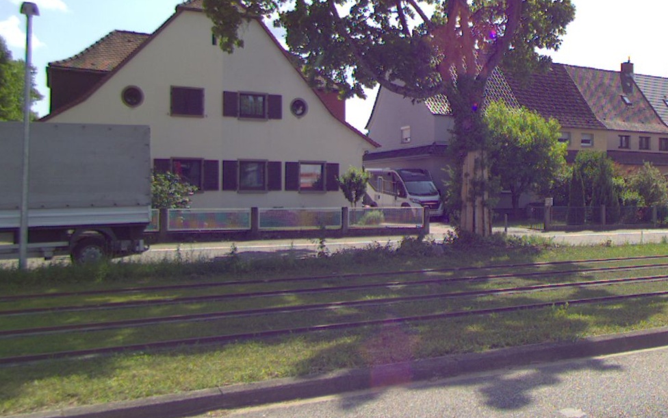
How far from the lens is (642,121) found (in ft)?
142

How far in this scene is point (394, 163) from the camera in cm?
3748

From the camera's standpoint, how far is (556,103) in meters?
41.9

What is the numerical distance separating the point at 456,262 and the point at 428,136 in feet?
79.3

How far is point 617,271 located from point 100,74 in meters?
21.4

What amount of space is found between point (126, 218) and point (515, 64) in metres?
11.0

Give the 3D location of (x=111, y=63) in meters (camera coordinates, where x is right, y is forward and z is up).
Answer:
(-8.21, 27.27, 5.34)

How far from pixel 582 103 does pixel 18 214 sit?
37655mm

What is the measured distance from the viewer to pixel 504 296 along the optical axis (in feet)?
31.0

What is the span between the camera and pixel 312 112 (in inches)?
1191

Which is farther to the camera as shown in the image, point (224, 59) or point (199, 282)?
point (224, 59)

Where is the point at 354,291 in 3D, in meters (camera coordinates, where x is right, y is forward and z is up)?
(0.33, 10.14, -1.17)

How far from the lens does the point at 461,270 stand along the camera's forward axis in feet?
42.0

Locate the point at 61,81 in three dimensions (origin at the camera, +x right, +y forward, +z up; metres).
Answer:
(-10.39, 28.40, 4.84)

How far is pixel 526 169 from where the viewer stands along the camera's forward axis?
33.4m

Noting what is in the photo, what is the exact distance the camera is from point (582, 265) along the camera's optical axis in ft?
42.4

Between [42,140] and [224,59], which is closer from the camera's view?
[42,140]

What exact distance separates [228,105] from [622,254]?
1846 centimetres

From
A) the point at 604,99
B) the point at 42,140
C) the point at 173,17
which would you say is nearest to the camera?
the point at 42,140

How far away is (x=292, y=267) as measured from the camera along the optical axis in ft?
43.5

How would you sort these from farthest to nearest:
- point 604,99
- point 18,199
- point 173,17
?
point 604,99
point 173,17
point 18,199

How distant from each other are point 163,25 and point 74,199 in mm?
15683
